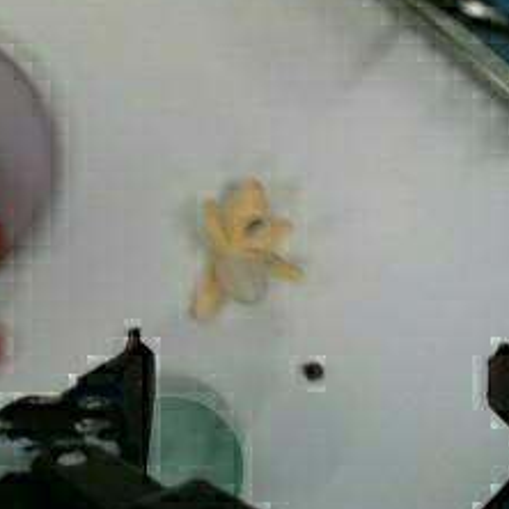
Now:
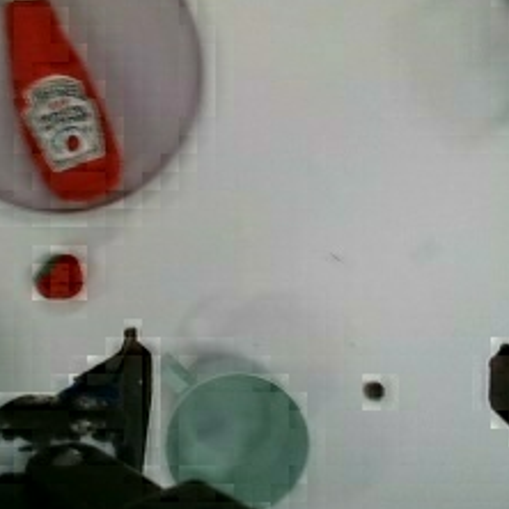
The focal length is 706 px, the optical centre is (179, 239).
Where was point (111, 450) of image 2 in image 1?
on the gripper
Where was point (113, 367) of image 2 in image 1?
on the gripper
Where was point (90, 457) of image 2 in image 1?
on the gripper
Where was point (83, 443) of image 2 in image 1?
on the gripper
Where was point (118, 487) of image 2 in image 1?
on the gripper
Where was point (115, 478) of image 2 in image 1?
on the gripper
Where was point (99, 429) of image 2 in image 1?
on the gripper
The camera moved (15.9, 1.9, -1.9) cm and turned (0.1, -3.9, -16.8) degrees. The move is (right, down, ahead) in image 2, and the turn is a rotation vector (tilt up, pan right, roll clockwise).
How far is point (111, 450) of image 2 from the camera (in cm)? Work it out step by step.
Same point in image 1: it moves with the camera, so can't triangulate
Depth by eye ≈ 10.9 cm
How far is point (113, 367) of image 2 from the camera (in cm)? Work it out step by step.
Same point in image 1: it moves with the camera, so can't triangulate
Depth by eye ≈ 14.1 cm
